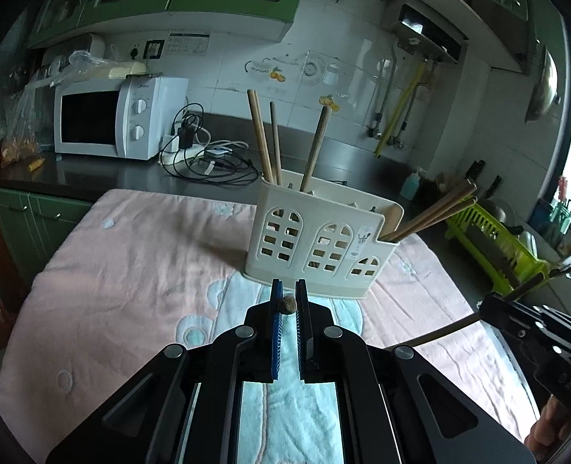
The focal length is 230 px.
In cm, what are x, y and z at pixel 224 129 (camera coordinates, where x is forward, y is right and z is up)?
(85.5, -25.1, 41.6)

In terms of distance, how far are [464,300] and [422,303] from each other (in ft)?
0.55

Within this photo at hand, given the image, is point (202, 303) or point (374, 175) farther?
point (374, 175)

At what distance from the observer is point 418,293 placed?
0.38 meters

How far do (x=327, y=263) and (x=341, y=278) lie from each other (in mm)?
37

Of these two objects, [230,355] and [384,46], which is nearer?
[230,355]

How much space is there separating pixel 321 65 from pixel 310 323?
99.1cm

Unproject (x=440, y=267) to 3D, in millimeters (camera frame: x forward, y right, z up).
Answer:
(480, 387, -90)

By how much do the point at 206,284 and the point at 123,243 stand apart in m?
0.15

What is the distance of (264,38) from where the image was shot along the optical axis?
2.157 ft

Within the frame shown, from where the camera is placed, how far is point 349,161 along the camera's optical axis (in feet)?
3.30

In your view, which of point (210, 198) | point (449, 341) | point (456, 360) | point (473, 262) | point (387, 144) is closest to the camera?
point (456, 360)

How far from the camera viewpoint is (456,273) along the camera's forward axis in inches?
19.76

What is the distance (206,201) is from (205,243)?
5.36 inches

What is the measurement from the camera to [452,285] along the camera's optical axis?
0.43 meters

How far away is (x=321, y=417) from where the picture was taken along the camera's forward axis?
0.17 metres

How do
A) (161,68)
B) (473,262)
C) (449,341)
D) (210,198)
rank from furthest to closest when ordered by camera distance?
1. (161,68)
2. (473,262)
3. (210,198)
4. (449,341)

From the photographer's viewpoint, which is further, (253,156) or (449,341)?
(253,156)

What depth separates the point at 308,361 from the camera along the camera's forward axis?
0.225ft

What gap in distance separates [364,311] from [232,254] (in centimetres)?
21.5

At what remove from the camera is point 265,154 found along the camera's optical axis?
0.24 m

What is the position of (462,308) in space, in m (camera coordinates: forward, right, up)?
(0.362, 0.372, -0.163)

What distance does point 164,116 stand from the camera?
557 millimetres
